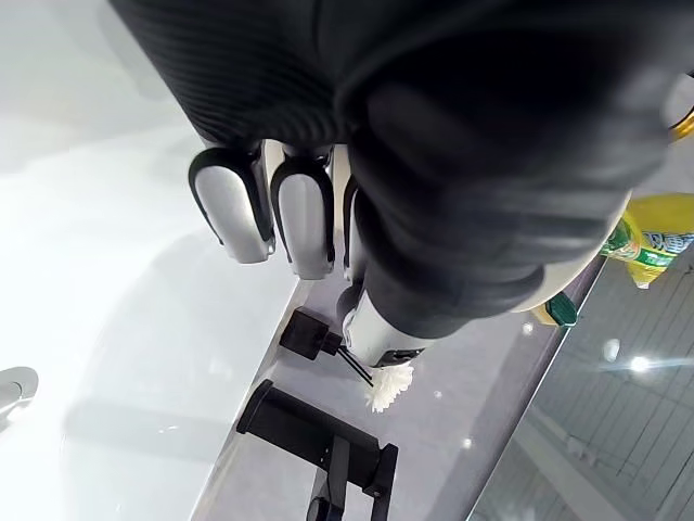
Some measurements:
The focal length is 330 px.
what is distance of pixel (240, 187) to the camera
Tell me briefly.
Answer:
Pixel (240, 187) has a depth from the camera of 9.3cm.
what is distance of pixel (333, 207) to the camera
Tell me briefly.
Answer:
Pixel (333, 207) has a depth from the camera of 10.3cm.
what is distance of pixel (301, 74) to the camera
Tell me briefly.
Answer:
Pixel (301, 74) has a depth from the camera of 6.5cm.
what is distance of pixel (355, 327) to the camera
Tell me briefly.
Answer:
Pixel (355, 327) has a depth from the camera of 10.5cm.
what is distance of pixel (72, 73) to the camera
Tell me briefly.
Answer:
Pixel (72, 73) has a depth from the camera of 13.3cm.
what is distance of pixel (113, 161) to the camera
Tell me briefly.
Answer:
Pixel (113, 161) has a depth from the camera of 17.3cm.
